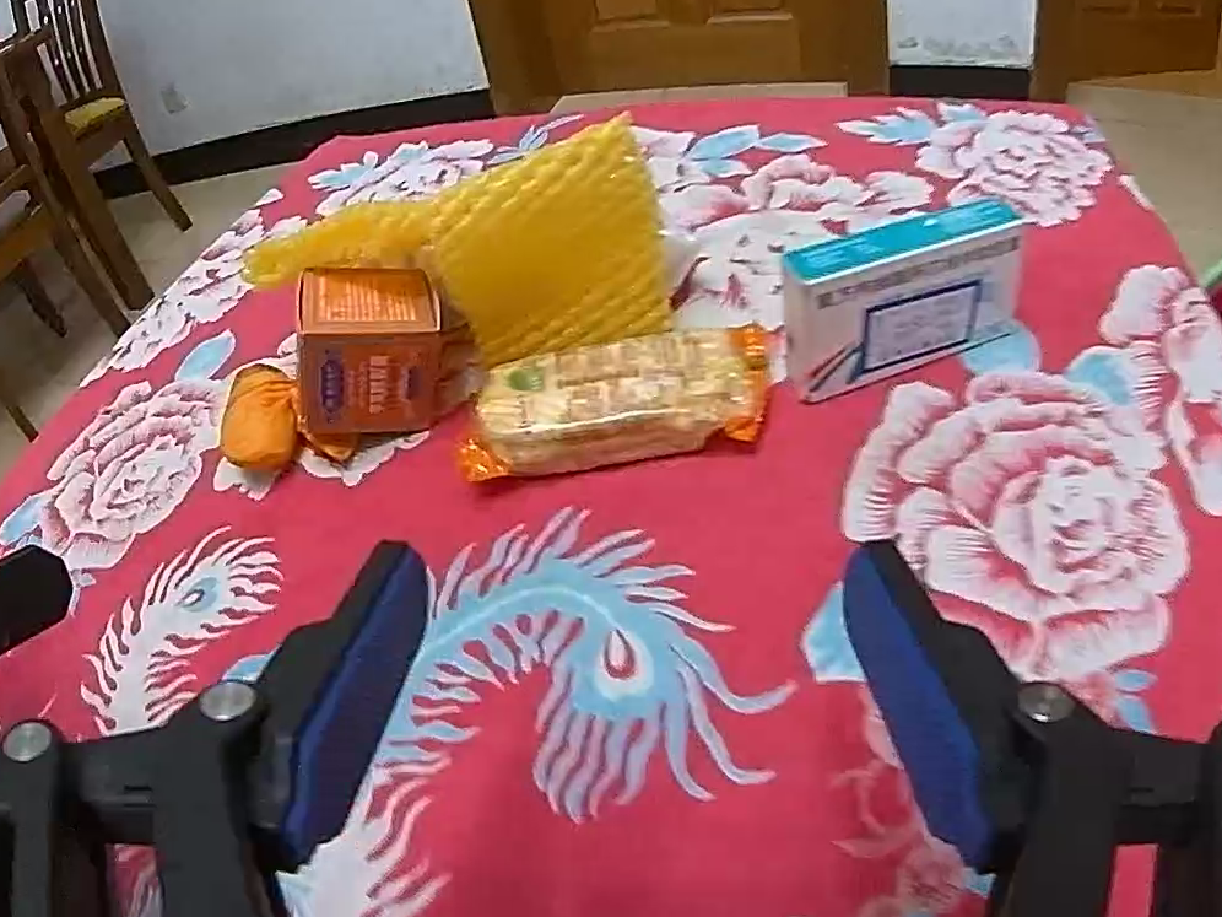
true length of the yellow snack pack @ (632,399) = 97 mm.
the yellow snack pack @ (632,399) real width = 40 mm.
